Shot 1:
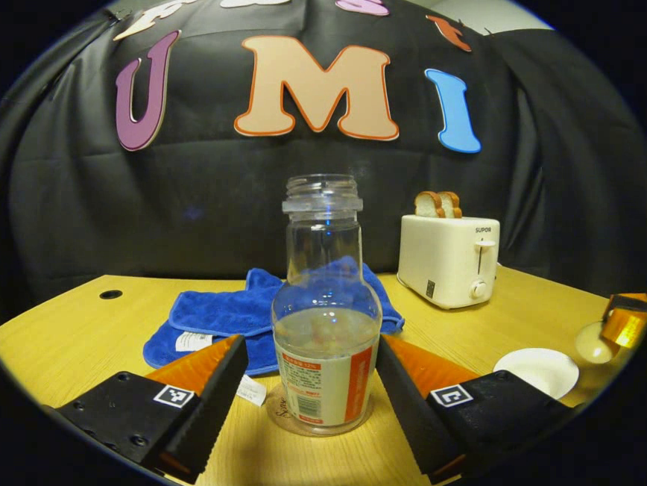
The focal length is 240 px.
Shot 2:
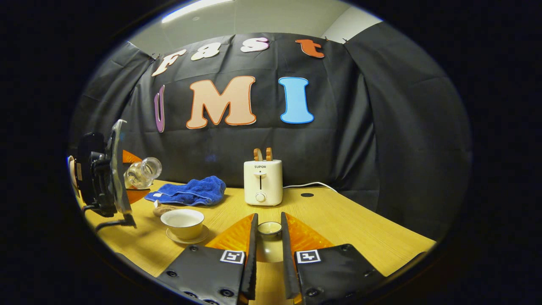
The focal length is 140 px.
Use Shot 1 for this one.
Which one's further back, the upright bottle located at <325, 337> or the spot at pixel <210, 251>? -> The spot at pixel <210, 251>, it's more distant.
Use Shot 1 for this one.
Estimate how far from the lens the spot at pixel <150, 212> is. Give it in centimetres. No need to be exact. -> Roughly 41cm from the viewpoint.
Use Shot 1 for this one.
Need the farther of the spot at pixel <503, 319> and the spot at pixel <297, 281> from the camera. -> The spot at pixel <503, 319> sits farther back.
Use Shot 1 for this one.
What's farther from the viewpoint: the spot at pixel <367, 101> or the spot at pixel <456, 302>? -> The spot at pixel <367, 101> is more distant.
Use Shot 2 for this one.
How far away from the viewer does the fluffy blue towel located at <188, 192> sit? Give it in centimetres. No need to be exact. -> Close to 40cm.
